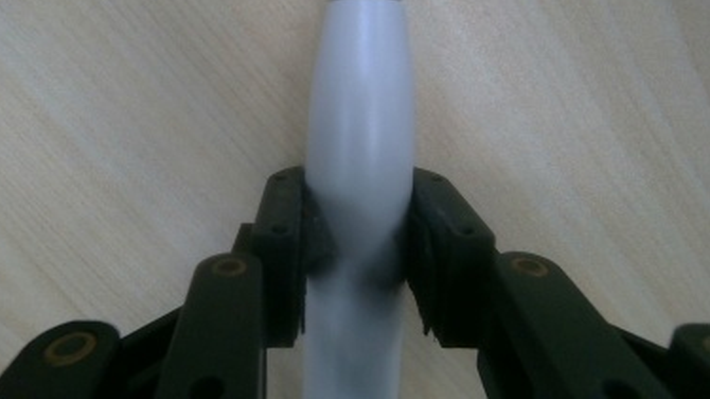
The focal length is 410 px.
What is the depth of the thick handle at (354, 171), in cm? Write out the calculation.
Physical size ≈ 2.2 cm
Opposite edges: (305, 171), (411, 172)
Apparent size = √((411 − 305)² + (172 − 171)²) = 106 px
Depth = focal length × physical size ÷ apparent size = 410 × 2.2 ÷ 106 = 8.5 cm
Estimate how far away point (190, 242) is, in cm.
11.9
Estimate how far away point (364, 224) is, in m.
0.083
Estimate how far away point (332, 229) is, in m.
0.085
